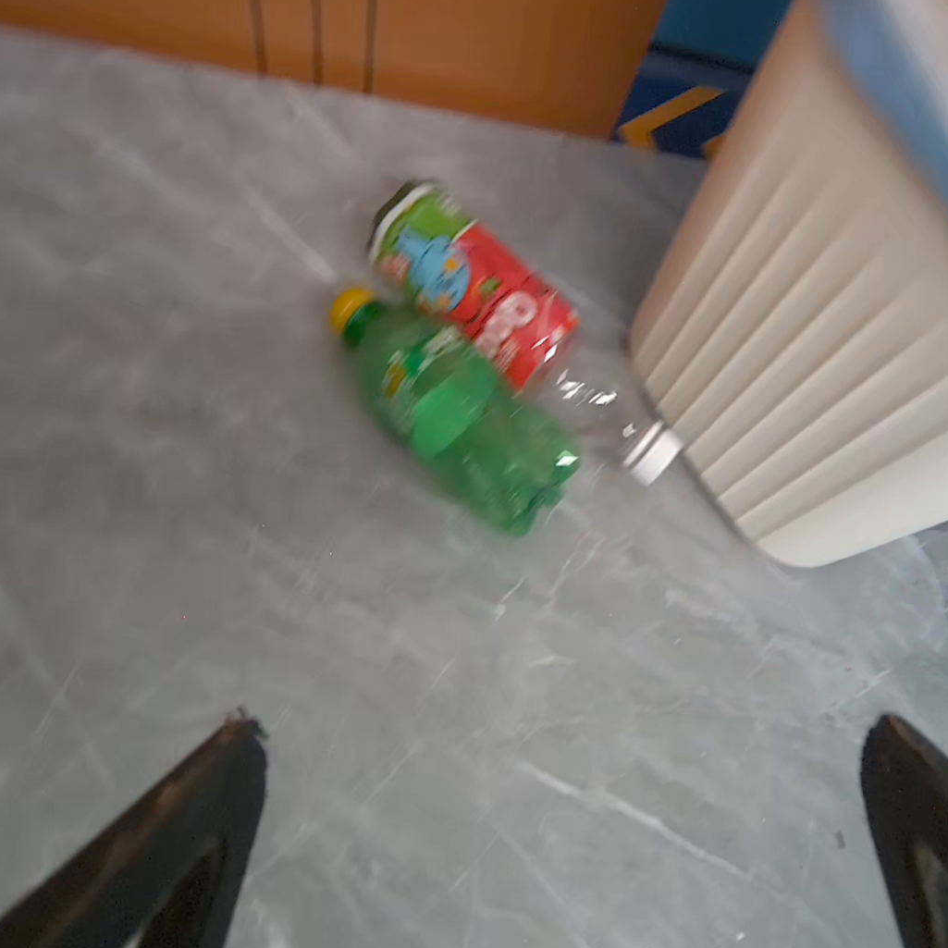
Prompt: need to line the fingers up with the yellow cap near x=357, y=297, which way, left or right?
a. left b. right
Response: a

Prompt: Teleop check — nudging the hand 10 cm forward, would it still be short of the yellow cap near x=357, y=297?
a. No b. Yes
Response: b

